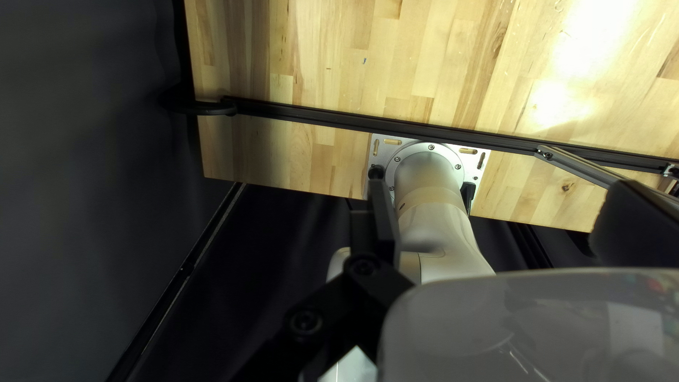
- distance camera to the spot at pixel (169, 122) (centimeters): 66
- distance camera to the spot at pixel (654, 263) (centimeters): 12
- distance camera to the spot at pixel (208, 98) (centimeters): 59
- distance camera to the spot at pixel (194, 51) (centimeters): 56
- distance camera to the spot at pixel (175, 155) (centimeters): 69
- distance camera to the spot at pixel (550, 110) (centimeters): 55
